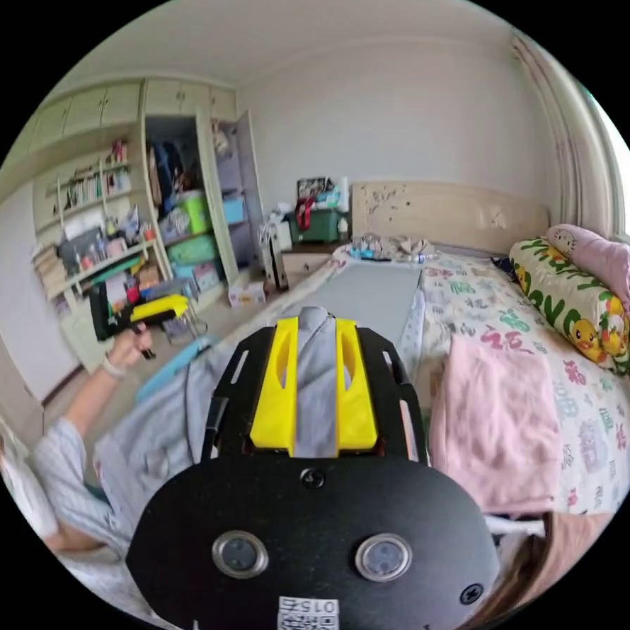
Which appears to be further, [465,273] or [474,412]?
[465,273]

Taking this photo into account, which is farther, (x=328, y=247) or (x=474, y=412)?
(x=328, y=247)

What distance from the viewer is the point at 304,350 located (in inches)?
25.96

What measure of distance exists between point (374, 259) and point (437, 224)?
95.0 cm

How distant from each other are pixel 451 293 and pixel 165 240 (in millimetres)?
2825

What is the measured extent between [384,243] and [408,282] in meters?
0.779

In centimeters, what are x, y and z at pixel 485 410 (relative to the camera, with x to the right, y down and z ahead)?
(37.6, 20.3, 30.8)

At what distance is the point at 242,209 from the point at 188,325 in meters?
1.866

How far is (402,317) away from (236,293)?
2.075 m

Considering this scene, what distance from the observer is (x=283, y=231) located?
222.5 centimetres

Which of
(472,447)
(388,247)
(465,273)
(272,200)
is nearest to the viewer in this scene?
(472,447)

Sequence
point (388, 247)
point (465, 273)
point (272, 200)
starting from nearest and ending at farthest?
point (465, 273) < point (388, 247) < point (272, 200)

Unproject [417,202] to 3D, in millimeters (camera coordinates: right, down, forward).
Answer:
(1094, -1226, 1798)

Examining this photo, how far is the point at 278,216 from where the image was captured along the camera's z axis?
84.75 inches

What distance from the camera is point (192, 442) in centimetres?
37.2

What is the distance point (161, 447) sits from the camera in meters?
0.349

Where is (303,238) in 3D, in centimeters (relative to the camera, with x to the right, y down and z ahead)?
(-13.9, -91.2, 228.0)

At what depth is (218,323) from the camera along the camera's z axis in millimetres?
2127

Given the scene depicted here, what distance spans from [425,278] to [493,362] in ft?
3.004

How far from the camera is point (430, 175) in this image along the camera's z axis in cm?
163.2

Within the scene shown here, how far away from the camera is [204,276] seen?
2.495 metres

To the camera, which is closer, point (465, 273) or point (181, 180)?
point (465, 273)

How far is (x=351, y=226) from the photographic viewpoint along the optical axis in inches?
87.21
